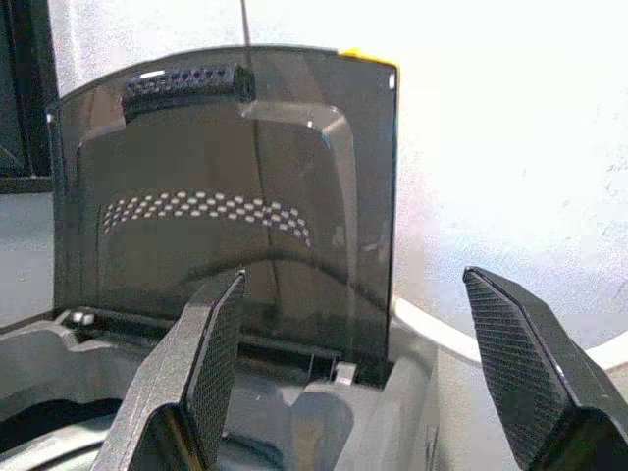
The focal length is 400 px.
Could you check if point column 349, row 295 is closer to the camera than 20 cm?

nope

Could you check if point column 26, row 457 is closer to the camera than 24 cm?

nope

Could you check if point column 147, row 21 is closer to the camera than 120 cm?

yep

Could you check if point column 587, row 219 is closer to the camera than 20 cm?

nope

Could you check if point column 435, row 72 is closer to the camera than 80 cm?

yep

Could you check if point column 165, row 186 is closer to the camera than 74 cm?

yep

